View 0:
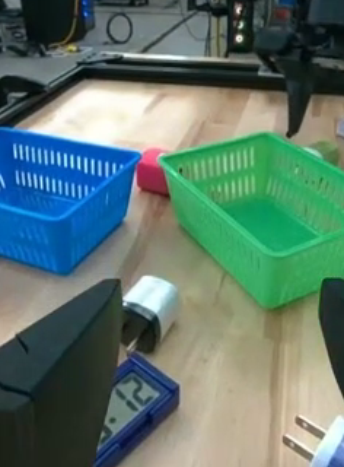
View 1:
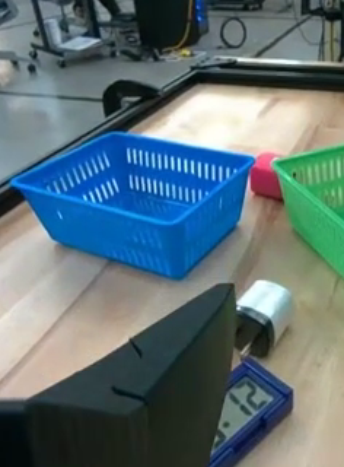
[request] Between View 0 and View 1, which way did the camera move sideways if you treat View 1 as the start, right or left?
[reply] right
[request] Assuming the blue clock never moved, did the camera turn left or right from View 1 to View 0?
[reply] right
